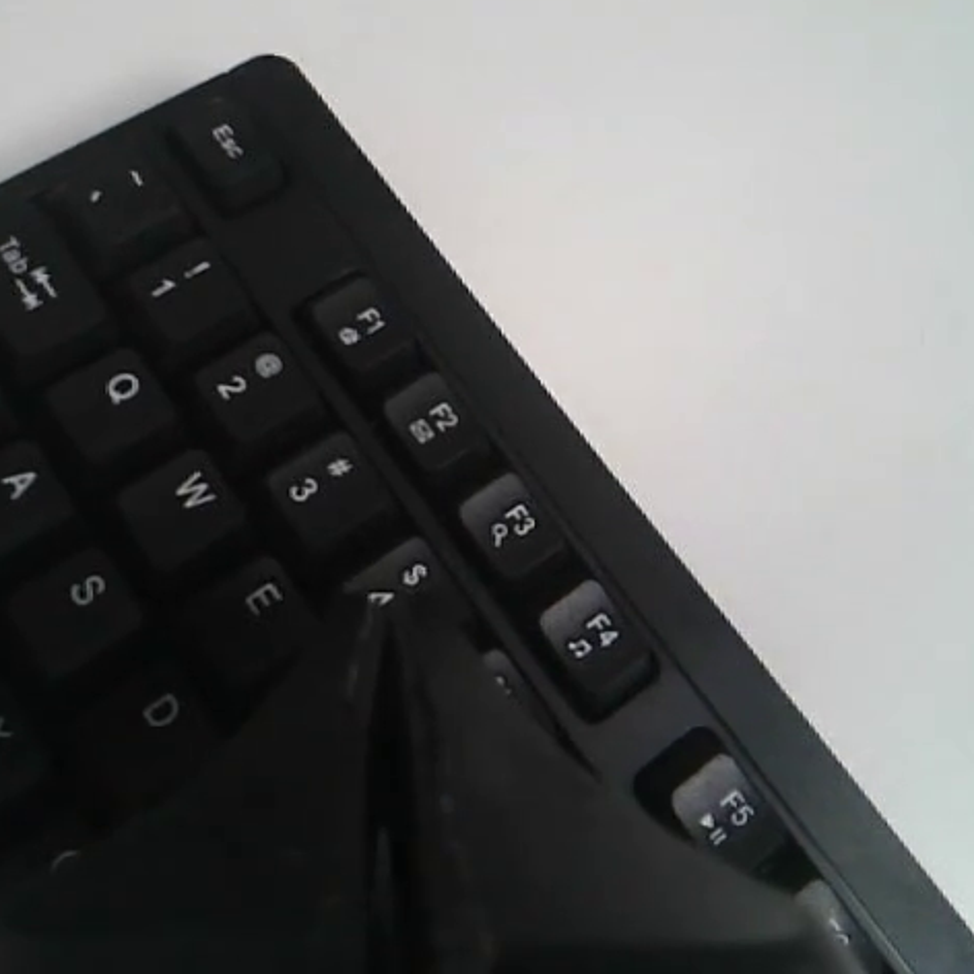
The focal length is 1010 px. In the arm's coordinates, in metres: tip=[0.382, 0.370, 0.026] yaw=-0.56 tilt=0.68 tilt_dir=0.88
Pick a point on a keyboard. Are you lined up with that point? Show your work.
Keyboard: at (58, 457)
Going straight down, the gripper lands at: (364, 729)
Error right in the image ≈ -0.045 m
Error up in the image ≈ 0.038 m
Image right, in the arm's axes = (cos(yaw), sin(yaw)) = (cos(-0.56), sin(-0.56)) = (0.847, -0.531)
Image up, in the arm's axes = (-sin(yaw), cos(yaw)) = (0.531, 0.847)
Move = error right × image right + error up × image up = -0.045 × (0.847, -0.531) + 0.038 × (0.531, 0.847) = (-0.018, 0.056) m
Target = tip + move = (0.382, 0.370) + (-0.018, 0.056) = (0.364, 0.426) m
Distance to move = √((-0.018)² + 0.056²) = 0.059 m
Lined up (within 0.02 m)? 0.059 ≥ 0.02, so no
